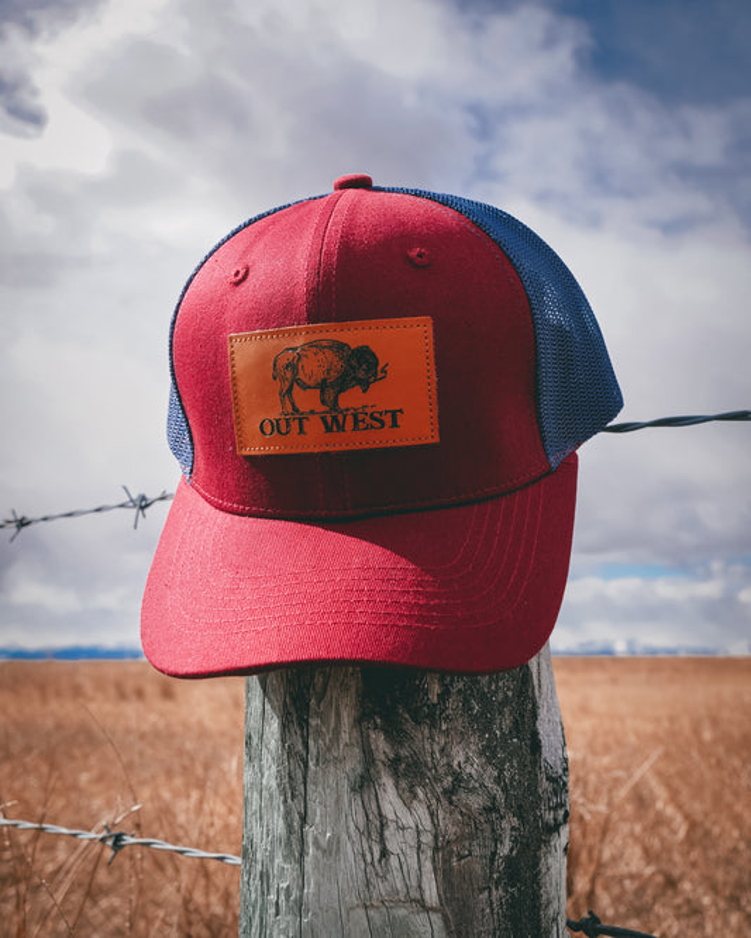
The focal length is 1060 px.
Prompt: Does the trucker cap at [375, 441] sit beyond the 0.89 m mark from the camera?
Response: no

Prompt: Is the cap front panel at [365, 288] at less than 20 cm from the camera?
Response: no

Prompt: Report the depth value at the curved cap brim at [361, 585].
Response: 42 cm

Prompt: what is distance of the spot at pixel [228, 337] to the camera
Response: 47 cm

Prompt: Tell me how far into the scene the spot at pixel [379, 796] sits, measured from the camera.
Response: 41 cm

